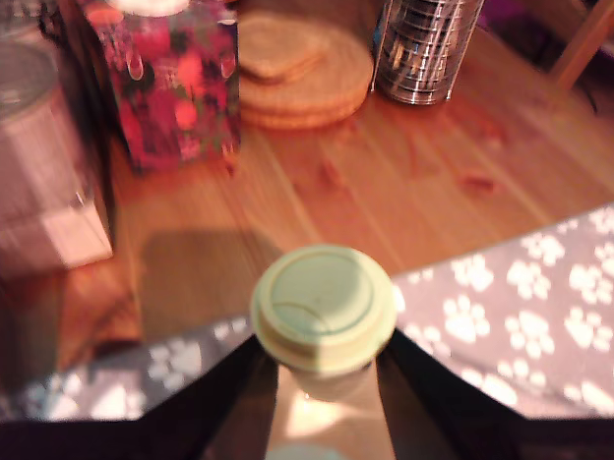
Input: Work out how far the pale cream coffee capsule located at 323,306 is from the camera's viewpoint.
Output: 0.104 meters
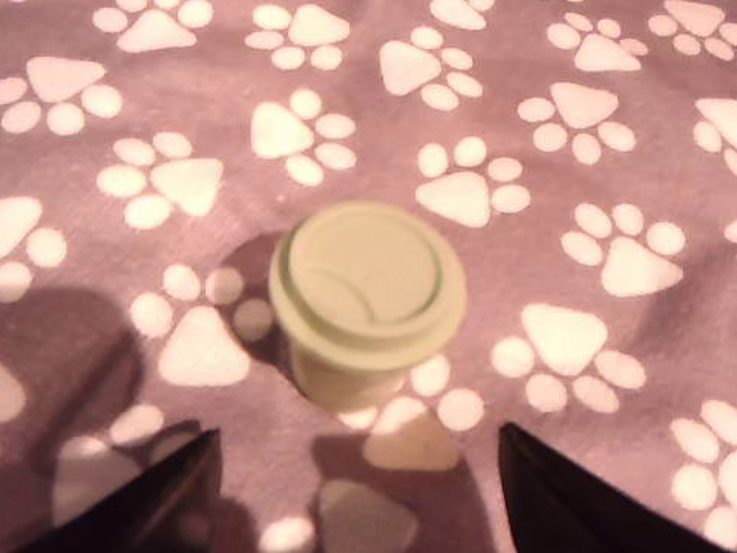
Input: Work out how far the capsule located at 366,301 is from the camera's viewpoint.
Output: 0.120 meters
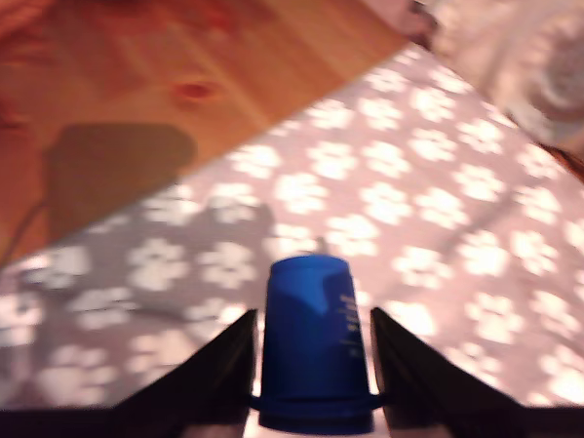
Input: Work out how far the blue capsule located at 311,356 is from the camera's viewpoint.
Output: 0.103 meters
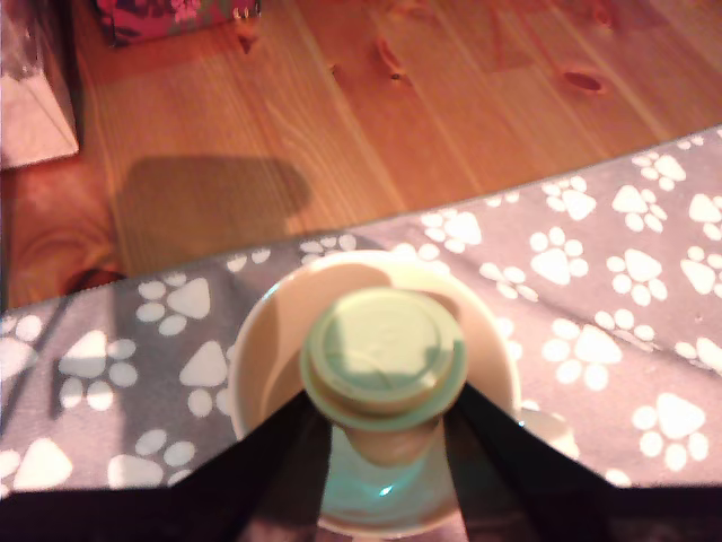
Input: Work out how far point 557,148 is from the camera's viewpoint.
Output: 0.311 meters
